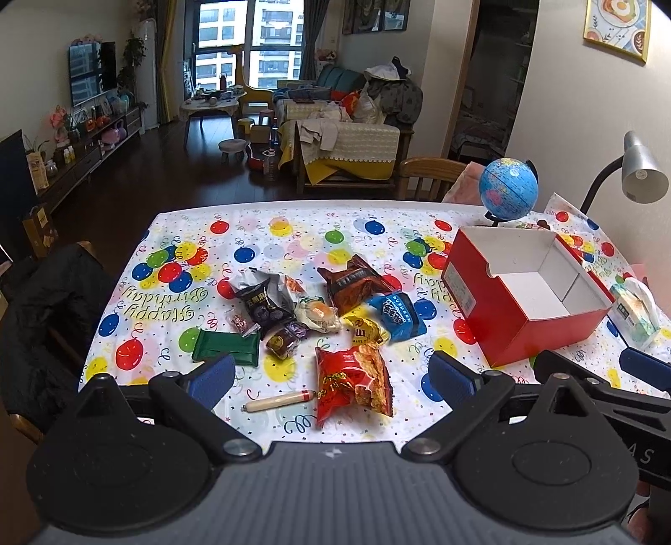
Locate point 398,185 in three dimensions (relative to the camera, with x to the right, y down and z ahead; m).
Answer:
(0.232, -0.331, 1.054)

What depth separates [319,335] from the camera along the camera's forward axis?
435 mm

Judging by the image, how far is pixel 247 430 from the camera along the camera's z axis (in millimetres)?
318

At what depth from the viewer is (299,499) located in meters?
0.045

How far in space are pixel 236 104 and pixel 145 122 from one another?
1741 mm

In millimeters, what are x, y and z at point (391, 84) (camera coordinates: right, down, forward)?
(423, -1404, 1916)

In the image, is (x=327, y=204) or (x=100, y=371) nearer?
(x=100, y=371)

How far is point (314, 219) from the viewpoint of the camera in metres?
0.665

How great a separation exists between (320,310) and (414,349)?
145mm

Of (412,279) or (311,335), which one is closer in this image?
(311,335)

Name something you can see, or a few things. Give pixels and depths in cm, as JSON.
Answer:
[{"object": "red chip bag", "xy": [353, 380], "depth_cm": 32.1}, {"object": "sausage stick", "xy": [280, 400], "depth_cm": 34.5}, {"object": "balloon-print tablecloth", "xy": [294, 235], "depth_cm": 61.4}]

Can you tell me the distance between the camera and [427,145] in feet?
7.233

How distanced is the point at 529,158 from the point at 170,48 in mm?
4756

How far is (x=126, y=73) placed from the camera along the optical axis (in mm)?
2810

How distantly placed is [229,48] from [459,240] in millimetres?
4950

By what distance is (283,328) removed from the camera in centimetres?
43.7

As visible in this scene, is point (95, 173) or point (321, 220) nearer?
point (321, 220)

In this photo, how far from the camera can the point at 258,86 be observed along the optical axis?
13.519 feet
